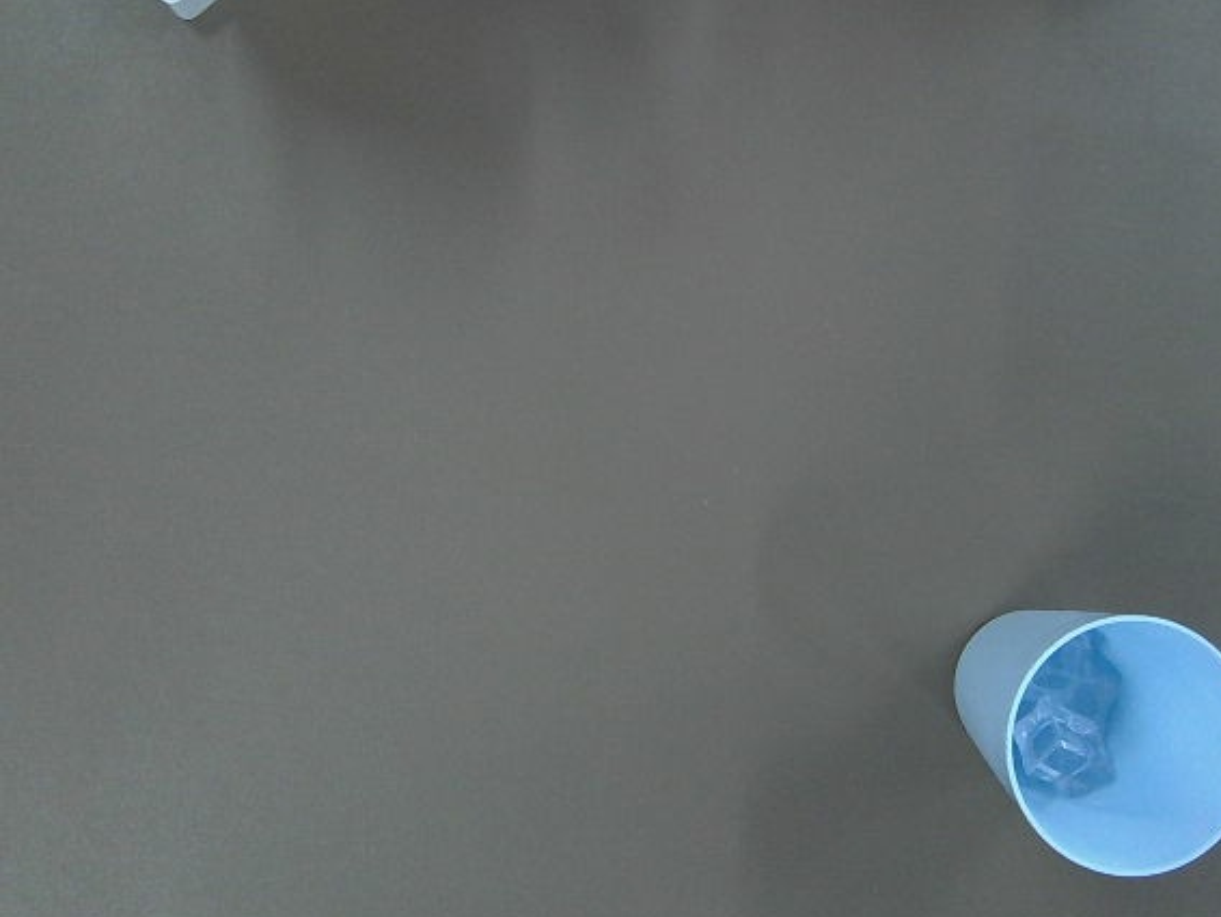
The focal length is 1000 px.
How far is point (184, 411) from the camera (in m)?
0.364
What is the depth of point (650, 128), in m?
0.381
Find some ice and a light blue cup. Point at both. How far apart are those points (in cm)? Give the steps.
Ice: pixel (1071, 723), depth ≈ 36.6 cm
Light blue cup: pixel (1112, 745), depth ≈ 36.2 cm
Offset in the image plane ≈ 1.5 cm
Depth offset = 36.6 - 36.2 = 0.4 cm
Distance = √(offset in the image plane² + depth offset²) = √(1.5² + 0.4²) = 1.6 cm
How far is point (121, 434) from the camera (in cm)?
36.3
